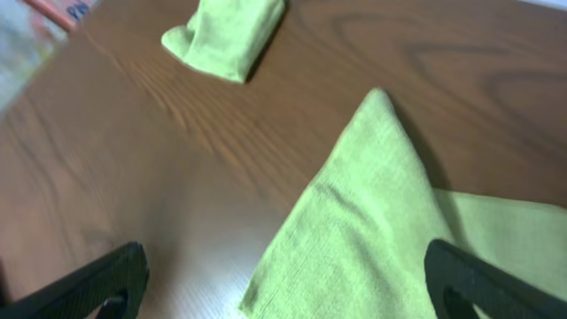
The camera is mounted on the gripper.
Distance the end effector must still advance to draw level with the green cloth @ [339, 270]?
about 5.6in
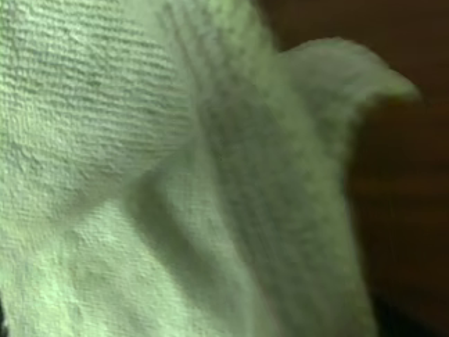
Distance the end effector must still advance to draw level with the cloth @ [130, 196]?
about 1.1in
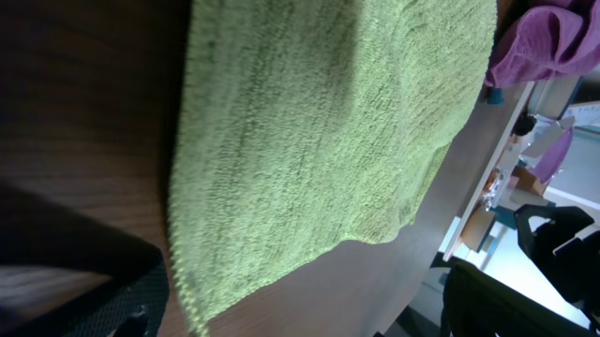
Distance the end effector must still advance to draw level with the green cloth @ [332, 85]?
about 2.3in
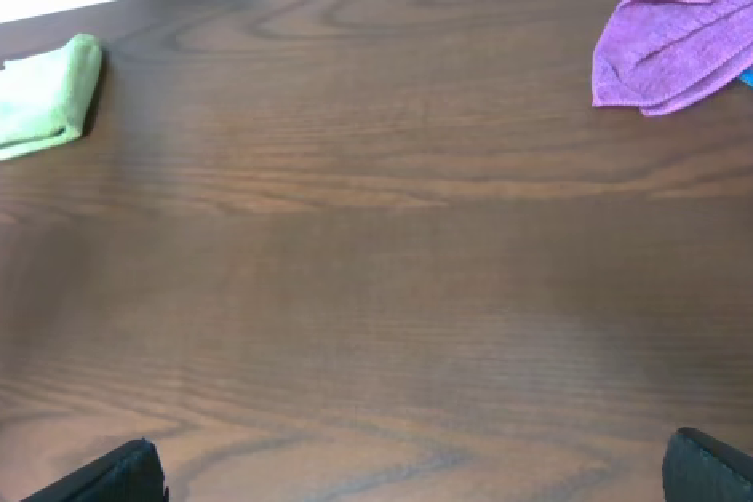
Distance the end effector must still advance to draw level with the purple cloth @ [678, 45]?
about 12.8in
